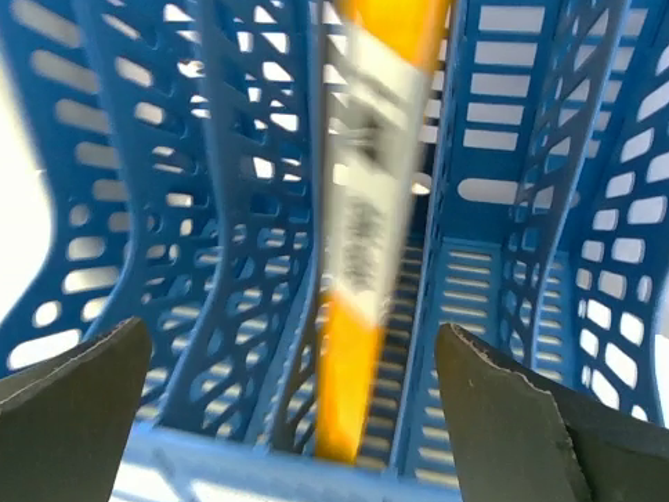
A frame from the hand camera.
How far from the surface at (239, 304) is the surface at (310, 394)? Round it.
3 in
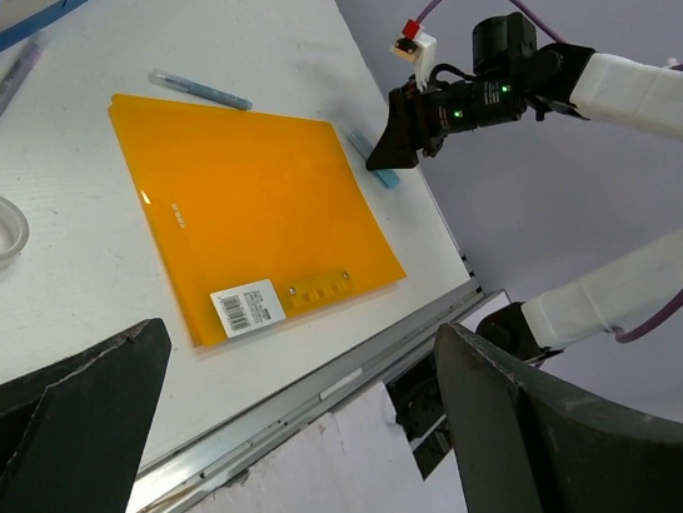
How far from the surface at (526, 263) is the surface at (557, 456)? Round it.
31 in
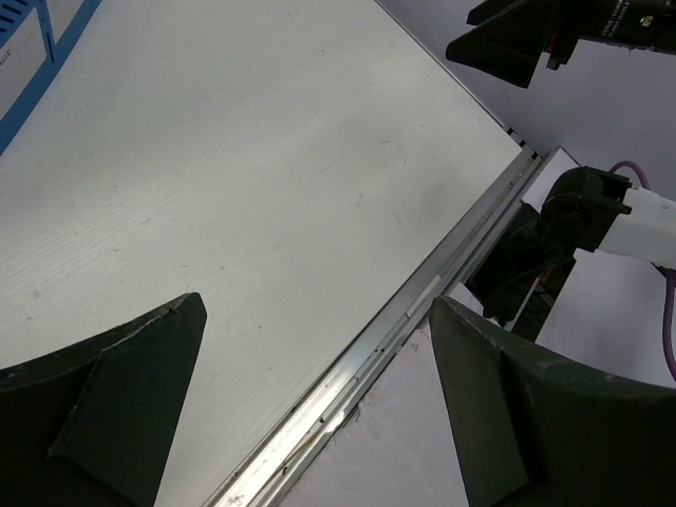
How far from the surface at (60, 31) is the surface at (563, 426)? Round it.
19 in
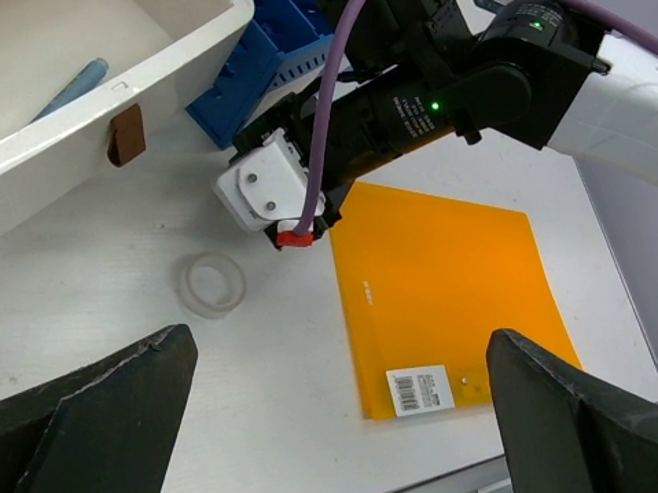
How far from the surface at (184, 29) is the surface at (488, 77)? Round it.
9 in
